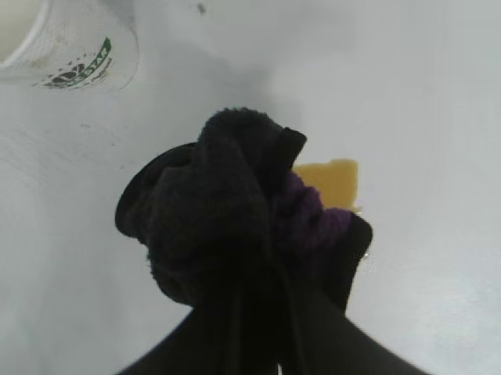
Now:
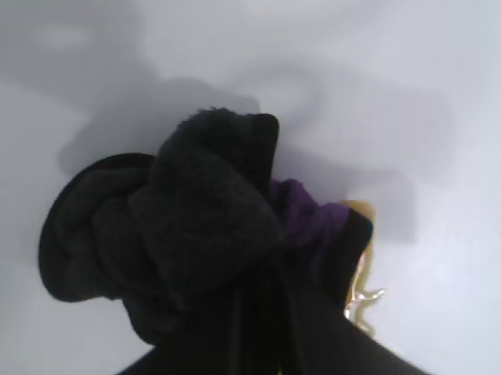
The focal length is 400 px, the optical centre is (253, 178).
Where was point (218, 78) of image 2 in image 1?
[285, 98]
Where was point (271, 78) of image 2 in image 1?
[311, 99]
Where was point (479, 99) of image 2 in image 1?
[414, 115]
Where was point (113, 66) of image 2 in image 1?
[237, 90]
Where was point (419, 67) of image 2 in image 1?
[384, 98]
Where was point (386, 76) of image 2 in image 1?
[367, 101]
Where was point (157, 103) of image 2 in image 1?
[256, 108]
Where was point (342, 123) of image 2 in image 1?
[344, 123]
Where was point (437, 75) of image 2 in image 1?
[392, 102]
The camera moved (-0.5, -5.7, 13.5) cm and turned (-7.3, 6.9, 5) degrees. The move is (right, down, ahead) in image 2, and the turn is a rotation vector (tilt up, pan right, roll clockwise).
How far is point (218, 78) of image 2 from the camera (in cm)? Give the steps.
In image 1: (285, 98)
Lens distortion: small
Corrected for the turn = (285, 98) rotated by (7.3, -6.9, -5) degrees = (227, 43)
Shift in y = 43 − 78 = -35 px
Pixels from centre = 43 − 178 = -135 px
Depth = (focal length × move down − pixels from centre × move ahead) / shift = (400 × (-5.7) − (-135) × 13.5) / (-35) = (-2280 − (-1822.5)) / (-35) = -457.5 / (-35) = 13.1 cm
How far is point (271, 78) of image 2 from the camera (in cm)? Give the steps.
In image 1: (311, 99)
Lens distortion: small
Corrected for the turn = (311, 99) rotated by (7.3, -6.9, -5) degrees = (254, 43)
Shift in y = 43 − 78 = -35 px
Pixels from centre = 43 − 178 = -135 px
Depth = (focal length × move down − pixels from centre × move ahead) / shift = (400 × (-5.7) − (-135) × 13.5) / (-35) = (-2280 − (-1822.5)) / (-35) = -457.5 / (-35) = 13.1 cm
